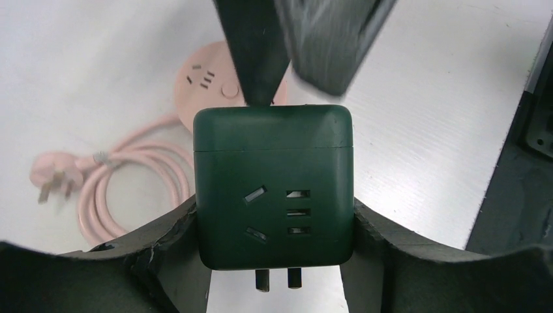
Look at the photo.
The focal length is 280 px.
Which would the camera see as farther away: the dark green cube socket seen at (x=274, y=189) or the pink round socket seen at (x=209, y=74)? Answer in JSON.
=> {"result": "pink round socket"}
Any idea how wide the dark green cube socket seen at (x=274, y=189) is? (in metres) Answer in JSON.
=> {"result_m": 0.055}
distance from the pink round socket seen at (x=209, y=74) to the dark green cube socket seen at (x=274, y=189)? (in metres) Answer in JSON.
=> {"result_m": 0.215}
